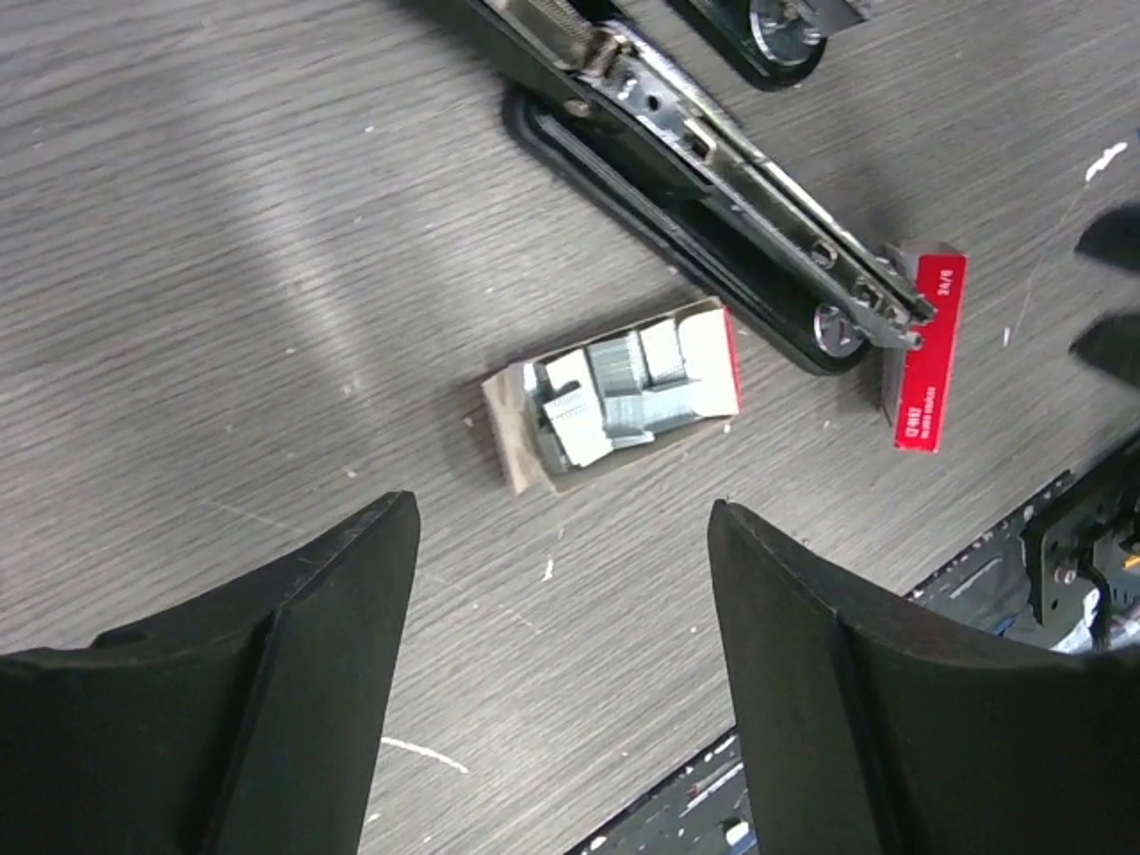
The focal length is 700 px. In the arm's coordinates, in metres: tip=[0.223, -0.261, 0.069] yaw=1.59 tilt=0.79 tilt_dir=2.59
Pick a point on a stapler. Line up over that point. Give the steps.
Stapler: at (602, 107)
Where the gripper would land: (465, 447)
Gap right in the image ≈ 0.025 m
Gap up in the image ≈ 0.087 m
Image right, in the arm's axes = (cos(yaw), sin(yaw)) = (cos(1.59), sin(1.59)) = (-0.019, 1.000)
Image up, in the arm's axes = (-sin(yaw), cos(yaw)) = (-1.000, -0.019)
Move = gap right * image right + gap up * image up = 0.025 * (-0.019, 1.000) + 0.087 * (-1.000, -0.019) = (-0.087, 0.023) m
Goal = tip + move = (0.223, -0.261) + (-0.087, 0.023) = (0.136, -0.238) m
Distance to move = sqrt((-0.087)^2 + 0.023^2) = 0.090 m
Lined up already (within 0.02 m)? 0.090 >= 0.02, so no
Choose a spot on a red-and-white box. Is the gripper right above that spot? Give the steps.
Red-and-white box: at (916, 382)
Where the gripper would land: (465, 447)
Gap right in the image ≈ 0.150 m
Gap up in the image ≈ 0.013 m
Image right, in the arm's axes = (cos(yaw), sin(yaw)) = (cos(1.59), sin(1.59)) = (-0.019, 1.000)
Image up, in the arm's axes = (-sin(yaw), cos(yaw)) = (-1.000, -0.019)
Move = gap right * image right + gap up * image up = 0.150 * (-0.019, 1.000) + 0.013 * (-1.000, -0.019) = (-0.016, 0.150) m
Goal = tip + move = (0.223, -0.261) + (-0.016, 0.150) = (0.207, -0.111) m
Distance to move = sqrt((-0.016)^2 + 0.150^2) = 0.151 m
Lined up (within 0.02 m)? 0.151 >= 0.02, so no
